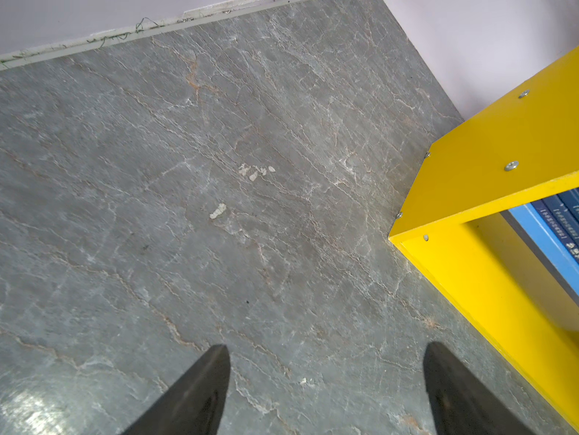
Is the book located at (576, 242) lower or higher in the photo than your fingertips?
higher
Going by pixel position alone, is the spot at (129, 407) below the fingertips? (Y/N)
Y
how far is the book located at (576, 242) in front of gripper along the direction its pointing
10.5 cm
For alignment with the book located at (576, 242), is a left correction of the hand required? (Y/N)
N
